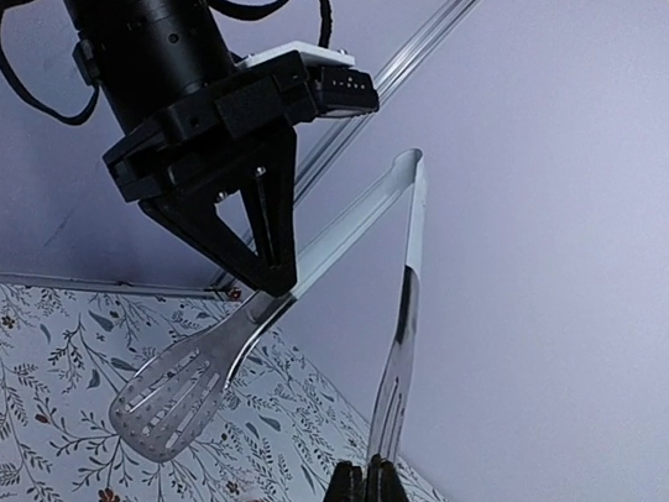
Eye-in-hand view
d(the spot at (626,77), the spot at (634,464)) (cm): 61.9
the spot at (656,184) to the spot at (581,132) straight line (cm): 14.4
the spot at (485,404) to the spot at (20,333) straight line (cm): 59.6
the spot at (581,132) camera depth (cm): 56.2
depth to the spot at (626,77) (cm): 53.5
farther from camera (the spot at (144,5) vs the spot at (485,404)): spot at (485,404)
